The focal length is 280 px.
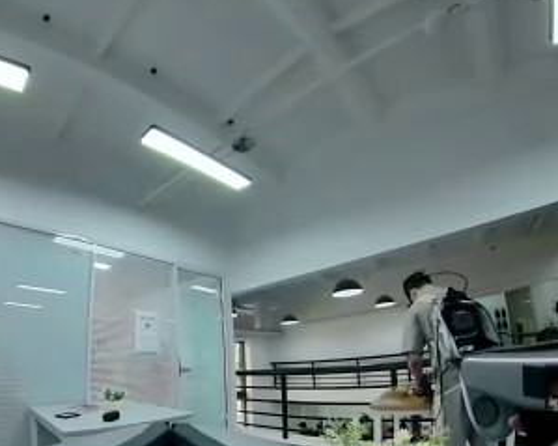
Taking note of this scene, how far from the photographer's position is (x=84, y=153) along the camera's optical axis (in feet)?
9.01

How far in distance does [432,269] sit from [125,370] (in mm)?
5362

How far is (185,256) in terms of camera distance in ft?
11.72

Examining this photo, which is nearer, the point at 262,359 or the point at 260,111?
the point at 260,111

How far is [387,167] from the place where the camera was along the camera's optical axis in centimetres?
360.9

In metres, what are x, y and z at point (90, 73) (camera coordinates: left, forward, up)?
(1.522, 2.071, 1.441)

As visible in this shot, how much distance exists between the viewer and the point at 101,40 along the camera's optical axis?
2024mm

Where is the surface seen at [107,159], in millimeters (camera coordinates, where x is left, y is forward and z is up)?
(1965, 2976, 858)

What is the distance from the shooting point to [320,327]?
5.79 meters

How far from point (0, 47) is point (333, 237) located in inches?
154.67

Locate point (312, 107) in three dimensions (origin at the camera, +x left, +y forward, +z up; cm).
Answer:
(-42.7, 341.4, 132.9)

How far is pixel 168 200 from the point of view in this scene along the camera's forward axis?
363.8cm

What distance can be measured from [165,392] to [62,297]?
5.161ft

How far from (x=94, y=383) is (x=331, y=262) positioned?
9.672 ft

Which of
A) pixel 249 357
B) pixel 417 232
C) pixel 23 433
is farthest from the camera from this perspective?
pixel 249 357

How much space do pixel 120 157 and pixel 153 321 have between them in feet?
6.70

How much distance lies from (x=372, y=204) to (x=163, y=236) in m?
2.56

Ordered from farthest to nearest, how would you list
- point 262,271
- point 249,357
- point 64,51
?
point 249,357
point 262,271
point 64,51

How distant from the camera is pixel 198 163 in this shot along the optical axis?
251.9 cm

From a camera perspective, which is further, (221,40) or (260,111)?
(260,111)

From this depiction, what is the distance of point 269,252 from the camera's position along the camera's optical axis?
401.0 cm

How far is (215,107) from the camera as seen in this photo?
310.6 cm

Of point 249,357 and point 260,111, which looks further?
point 249,357
